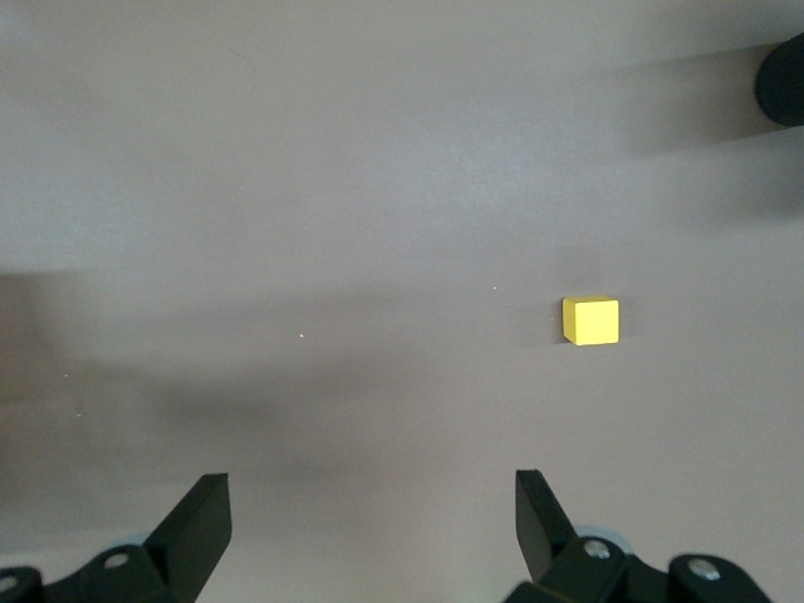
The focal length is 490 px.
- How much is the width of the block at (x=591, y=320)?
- 7 cm
